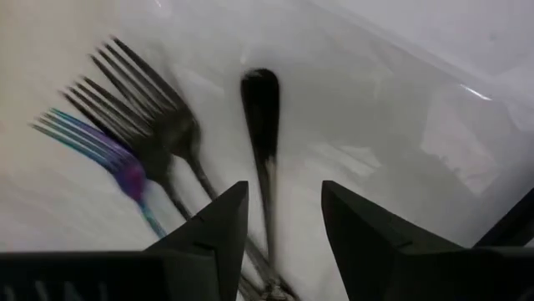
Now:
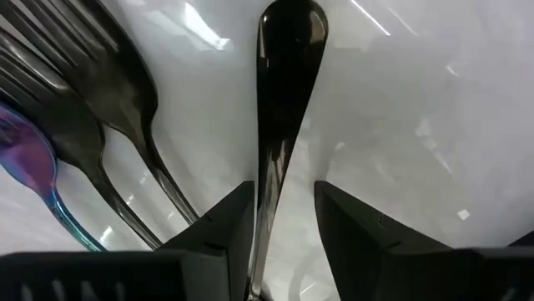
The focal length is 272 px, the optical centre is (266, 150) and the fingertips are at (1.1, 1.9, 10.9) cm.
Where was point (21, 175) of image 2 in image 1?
[126, 191]
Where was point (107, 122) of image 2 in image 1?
[173, 152]
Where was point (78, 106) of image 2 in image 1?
[156, 142]
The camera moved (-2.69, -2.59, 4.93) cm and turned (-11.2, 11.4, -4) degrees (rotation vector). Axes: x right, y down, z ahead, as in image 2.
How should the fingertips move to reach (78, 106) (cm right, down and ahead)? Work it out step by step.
Match in image 1: (156, 142)
Lens distortion: small
Corrected for the turn = (156, 142) rotated by (11.2, -11.4, 4) degrees = (85, 73)
Shift in y = 73 - 106 = -33 px
Pixels from centre = 73 - 150 = -77 px
Depth = (focal length * move down - pixels from centre * move ahead) / shift = (272 * (-2.59) - (-77) * 4.93) / (-33) = (-704.48 - (-379.61)) / (-33) = -324.87 / (-33) = 9.8 cm
Right of the camera = (x - centre x) * depth / focal length = (78 - 266) * 9.8 / 272 = -6.8 cm
Down from the camera = (y - centre y) * depth / focal length = (106 - 150) * 9.8 / 272 = -1.6 cm
From the fingertips = (right, down, depth) - fingertips = (-6.8, -1.6, 9.8) - (1.1, 1.9, 10.9) = (-7.9, -3.5, -1.1) cm
Between the fingers? no
